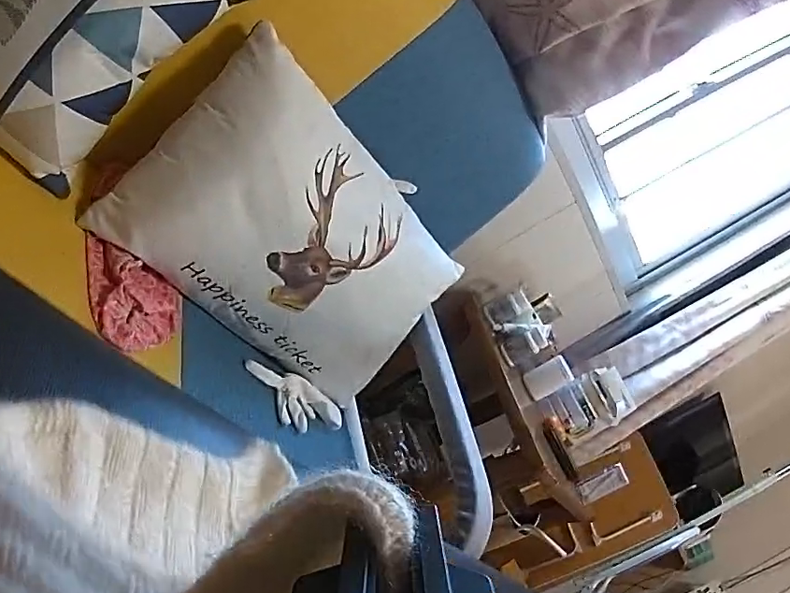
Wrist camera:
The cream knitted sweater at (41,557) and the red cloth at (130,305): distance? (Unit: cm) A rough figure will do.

Somewhere around 48 cm.

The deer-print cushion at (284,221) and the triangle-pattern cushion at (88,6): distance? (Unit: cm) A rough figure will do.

Somewhere around 35 cm.

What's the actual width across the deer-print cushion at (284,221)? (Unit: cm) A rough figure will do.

I'd say 29 cm.

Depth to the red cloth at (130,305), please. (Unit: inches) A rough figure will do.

That's 23 in.

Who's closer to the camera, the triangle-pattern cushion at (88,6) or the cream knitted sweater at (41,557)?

It looks like the cream knitted sweater is nearer.

